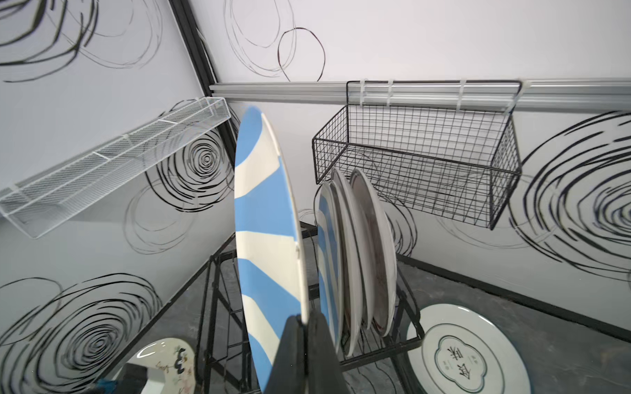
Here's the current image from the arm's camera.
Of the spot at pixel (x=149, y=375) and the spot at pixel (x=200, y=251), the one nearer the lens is the spot at pixel (x=149, y=375).
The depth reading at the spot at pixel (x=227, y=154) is 0.766 meters.
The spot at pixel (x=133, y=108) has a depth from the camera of 0.504 meters.
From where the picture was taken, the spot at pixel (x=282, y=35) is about 0.492 meters away.
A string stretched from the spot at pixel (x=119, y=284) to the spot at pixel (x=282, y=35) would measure 0.671 meters.
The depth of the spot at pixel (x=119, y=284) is 0.556 meters.
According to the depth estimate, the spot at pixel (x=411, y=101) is 0.413 meters from the camera.
